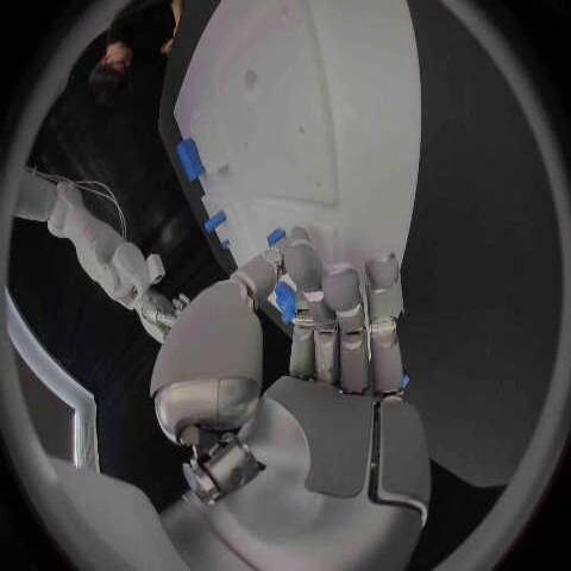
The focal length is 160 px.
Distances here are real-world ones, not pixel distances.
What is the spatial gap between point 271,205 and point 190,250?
126.2 centimetres

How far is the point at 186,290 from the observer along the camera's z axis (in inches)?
45.64

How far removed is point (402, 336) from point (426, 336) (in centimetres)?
2.6

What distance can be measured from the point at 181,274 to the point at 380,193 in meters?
1.479

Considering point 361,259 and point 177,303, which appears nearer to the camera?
point 361,259

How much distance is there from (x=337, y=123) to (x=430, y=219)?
0.237 feet

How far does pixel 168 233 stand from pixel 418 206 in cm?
126.7

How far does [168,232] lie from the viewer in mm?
913

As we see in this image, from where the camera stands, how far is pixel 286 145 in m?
0.104

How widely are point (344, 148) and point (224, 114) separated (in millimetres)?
139

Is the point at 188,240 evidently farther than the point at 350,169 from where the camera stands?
Yes

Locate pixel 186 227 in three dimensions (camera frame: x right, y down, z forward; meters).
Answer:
(-0.747, -0.341, 1.013)

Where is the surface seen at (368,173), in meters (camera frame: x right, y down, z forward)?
(0.048, -0.055, 0.083)

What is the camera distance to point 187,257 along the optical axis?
1.162 m

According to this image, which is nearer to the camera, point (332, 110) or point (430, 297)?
point (332, 110)

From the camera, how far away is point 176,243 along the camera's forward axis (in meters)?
1.010

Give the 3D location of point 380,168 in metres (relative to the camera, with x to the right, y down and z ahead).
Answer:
(0.053, -0.055, 0.077)

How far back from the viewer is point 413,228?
0.271 feet

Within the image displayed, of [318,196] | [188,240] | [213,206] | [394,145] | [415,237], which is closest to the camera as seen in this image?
[394,145]

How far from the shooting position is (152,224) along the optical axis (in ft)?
2.547

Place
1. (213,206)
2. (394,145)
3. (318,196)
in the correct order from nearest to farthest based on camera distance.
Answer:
(394,145) < (318,196) < (213,206)

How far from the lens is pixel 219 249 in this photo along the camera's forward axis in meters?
0.559

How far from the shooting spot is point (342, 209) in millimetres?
112
